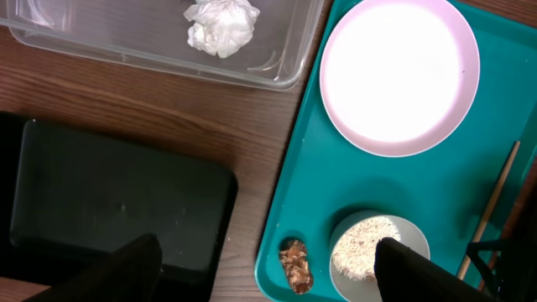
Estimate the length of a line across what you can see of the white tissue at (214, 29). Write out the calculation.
True size ≈ 7.0 cm
Edge pixels: (189, 29), (253, 29)
Size in pixels = 253 - 189 = 64 px
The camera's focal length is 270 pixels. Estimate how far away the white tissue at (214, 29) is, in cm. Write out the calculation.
Distance = focal length · true size / size in pixels = 270 · 7.0 / 64 = 29.5 cm
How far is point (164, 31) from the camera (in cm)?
30.7
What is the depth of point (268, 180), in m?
0.346
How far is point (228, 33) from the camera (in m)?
0.279
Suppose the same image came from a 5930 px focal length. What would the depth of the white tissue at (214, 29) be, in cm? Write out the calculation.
Distance = focal length · true size / size in pixels = 5930 · 7.0 / 64 = 648.6 cm
